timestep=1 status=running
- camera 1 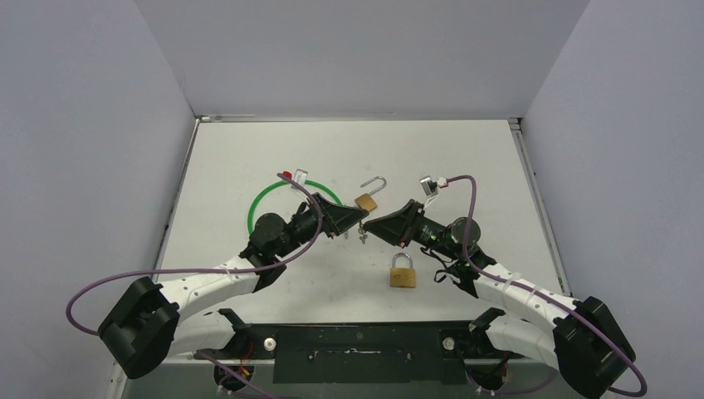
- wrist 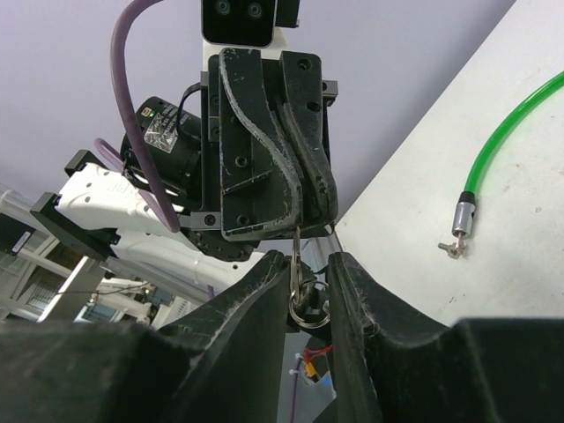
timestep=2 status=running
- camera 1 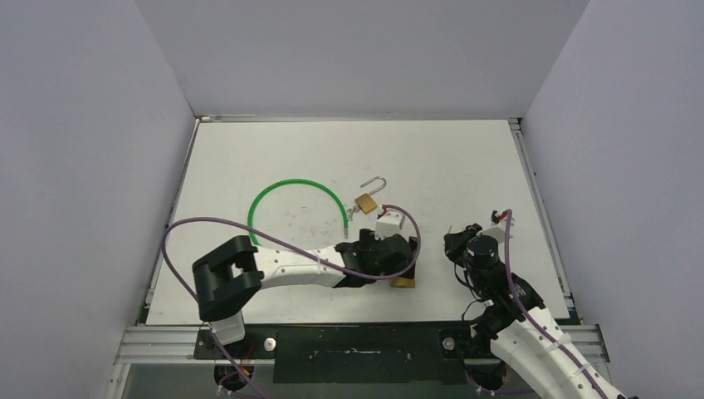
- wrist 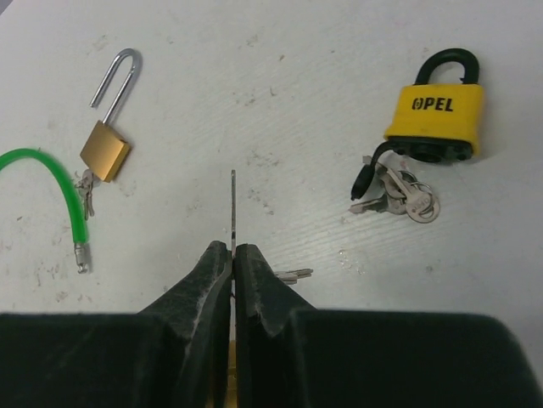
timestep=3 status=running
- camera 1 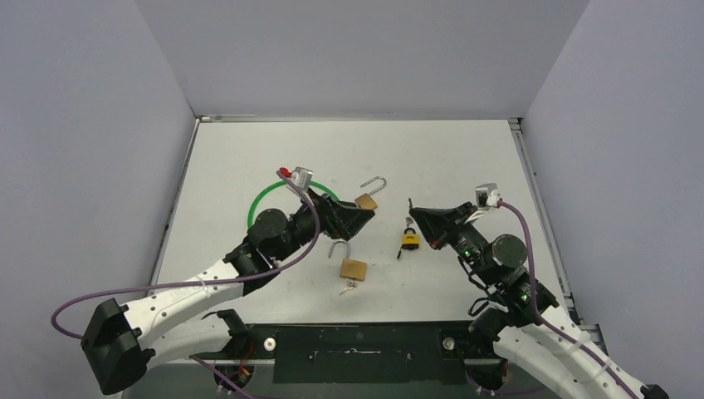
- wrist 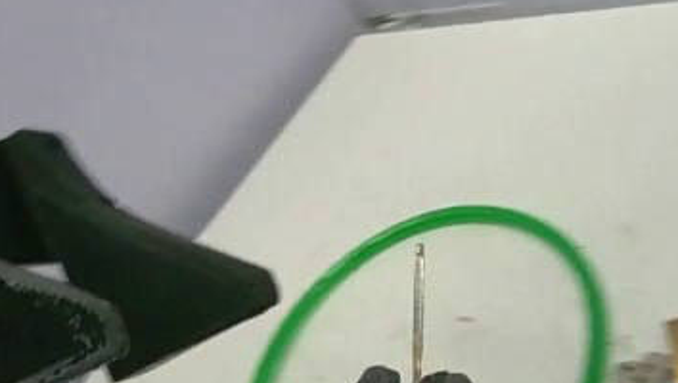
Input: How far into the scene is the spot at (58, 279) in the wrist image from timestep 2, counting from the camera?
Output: around 15.6 inches
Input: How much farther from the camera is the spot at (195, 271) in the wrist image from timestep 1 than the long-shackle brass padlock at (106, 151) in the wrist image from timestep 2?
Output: 5.3 inches
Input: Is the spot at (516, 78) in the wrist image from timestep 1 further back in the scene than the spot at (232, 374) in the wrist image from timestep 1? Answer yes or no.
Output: yes
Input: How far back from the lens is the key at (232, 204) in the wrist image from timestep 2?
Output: around 11.9 inches
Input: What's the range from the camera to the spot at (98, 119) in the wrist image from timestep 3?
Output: around 34.2 inches
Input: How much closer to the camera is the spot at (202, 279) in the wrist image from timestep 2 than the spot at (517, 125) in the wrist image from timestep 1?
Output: 14.2 inches
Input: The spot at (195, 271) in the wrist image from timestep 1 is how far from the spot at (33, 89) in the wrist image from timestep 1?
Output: around 17.4 inches
